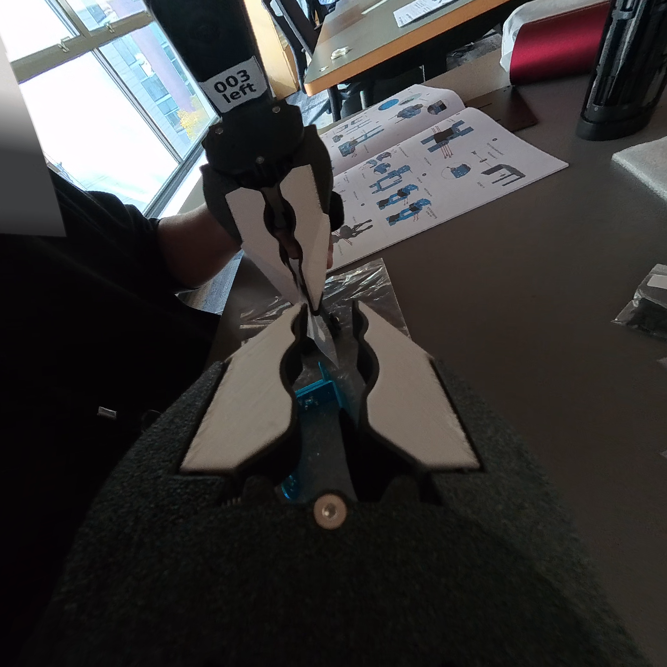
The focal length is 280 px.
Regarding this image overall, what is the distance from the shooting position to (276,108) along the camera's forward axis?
0.647ft

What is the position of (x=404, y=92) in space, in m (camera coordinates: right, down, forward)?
(0.135, -0.460, 0.534)

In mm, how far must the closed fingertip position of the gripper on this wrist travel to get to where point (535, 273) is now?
183

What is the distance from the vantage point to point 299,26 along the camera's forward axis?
111.8 cm

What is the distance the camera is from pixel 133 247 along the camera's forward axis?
341 mm

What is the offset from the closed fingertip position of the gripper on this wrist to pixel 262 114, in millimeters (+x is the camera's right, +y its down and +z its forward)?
(-49, -140, 45)

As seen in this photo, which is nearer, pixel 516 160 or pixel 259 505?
pixel 259 505

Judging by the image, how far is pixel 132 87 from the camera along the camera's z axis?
7.290 ft

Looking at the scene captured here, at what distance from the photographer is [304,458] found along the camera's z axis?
21.2 centimetres

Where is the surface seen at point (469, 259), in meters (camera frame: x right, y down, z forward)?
(0.126, -0.069, 0.259)

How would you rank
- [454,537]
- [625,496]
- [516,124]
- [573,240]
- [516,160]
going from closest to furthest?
[454,537] < [625,496] < [573,240] < [516,160] < [516,124]

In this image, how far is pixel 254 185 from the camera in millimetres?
201

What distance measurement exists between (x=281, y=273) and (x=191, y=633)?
6.13 inches

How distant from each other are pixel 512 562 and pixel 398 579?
1.9 cm

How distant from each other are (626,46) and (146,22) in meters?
3.77

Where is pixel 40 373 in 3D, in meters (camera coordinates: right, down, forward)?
(-0.216, 0.030, 0.206)

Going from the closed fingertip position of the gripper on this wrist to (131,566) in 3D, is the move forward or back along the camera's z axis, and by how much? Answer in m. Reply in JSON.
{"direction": "back", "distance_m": 0.107}

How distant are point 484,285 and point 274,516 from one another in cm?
24.5

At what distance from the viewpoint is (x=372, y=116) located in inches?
20.40

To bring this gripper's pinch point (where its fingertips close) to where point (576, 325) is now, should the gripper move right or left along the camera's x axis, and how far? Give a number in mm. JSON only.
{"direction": "right", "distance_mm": 168}

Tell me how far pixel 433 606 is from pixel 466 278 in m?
0.25

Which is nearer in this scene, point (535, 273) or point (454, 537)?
point (454, 537)

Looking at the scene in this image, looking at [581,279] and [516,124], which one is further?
[516,124]

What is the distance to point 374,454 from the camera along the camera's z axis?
7.1cm

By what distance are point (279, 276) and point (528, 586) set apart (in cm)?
16.4

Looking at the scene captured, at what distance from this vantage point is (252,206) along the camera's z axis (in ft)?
0.61

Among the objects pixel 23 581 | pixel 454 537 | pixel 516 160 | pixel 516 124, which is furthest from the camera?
pixel 516 124
